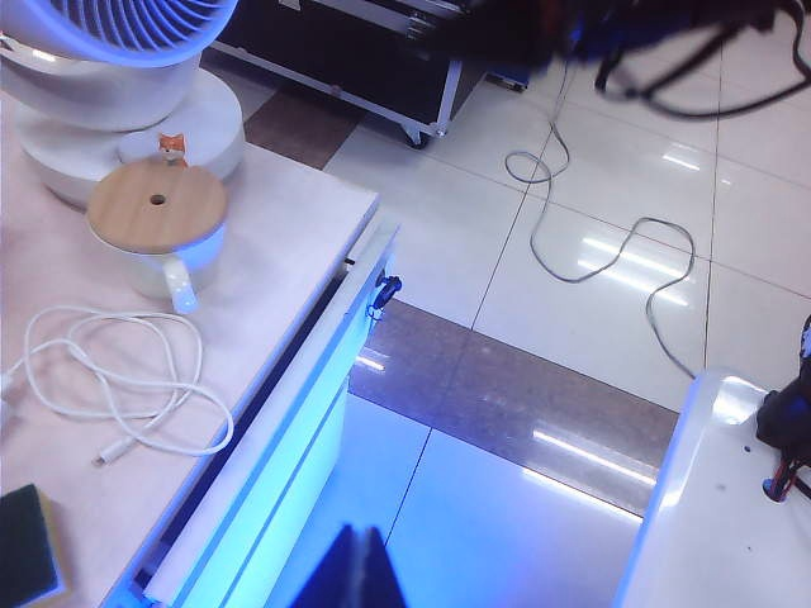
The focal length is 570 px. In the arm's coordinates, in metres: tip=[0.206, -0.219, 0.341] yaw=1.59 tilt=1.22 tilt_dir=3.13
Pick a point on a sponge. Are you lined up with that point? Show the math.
Sponge: at (32, 582)
Where the gripper would land if lowered vertically: below the image
Error right in the image ≈ -0.191 m
Error up in the image ≈ 0.059 m
Image right, in the arm's axes = (cos(yaw), sin(yaw)) = (cos(1.59), sin(1.59)) = (-0.019, 1.000)
Image up, in the arm's axes = (-sin(yaw), cos(yaw)) = (-1.000, -0.019)
Move = error right * image right + error up * image up = -0.191 * (-0.019, 1.000) + 0.059 * (-1.000, -0.019) = (-0.055, -0.192) m
Goal = tip + move = (0.206, -0.219) + (-0.055, -0.192) = (0.151, -0.411) m
Length of the move = sqrt((-0.055)^2 + (-0.192)^2) = 0.200 m
Lined up (within 0.02 m)? 0.200 >= 0.02, so no
